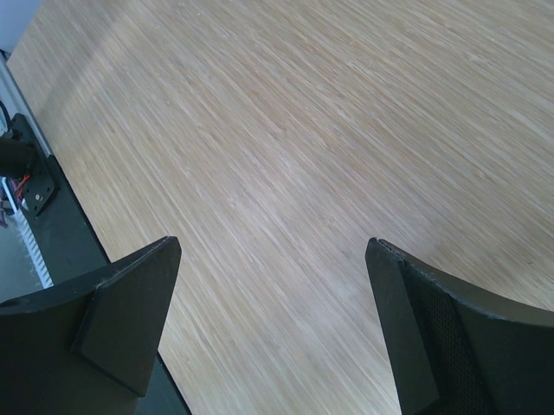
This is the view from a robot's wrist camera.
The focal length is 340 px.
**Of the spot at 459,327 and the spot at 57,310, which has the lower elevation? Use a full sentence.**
Of the spot at 459,327 and the spot at 57,310, the spot at 459,327 is lower.

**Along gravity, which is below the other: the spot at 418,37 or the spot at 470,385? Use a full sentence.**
Of the spot at 418,37 and the spot at 470,385, the spot at 418,37 is lower.

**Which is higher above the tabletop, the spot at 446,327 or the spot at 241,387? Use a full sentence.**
The one that's higher is the spot at 446,327.

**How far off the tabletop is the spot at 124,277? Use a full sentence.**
The spot at 124,277 is 0.234 m above the tabletop.

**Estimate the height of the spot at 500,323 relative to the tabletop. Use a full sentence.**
Measured up from the tabletop, the spot at 500,323 is at 0.229 m.

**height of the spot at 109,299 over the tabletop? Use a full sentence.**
Measured up from the tabletop, the spot at 109,299 is at 0.241 m.

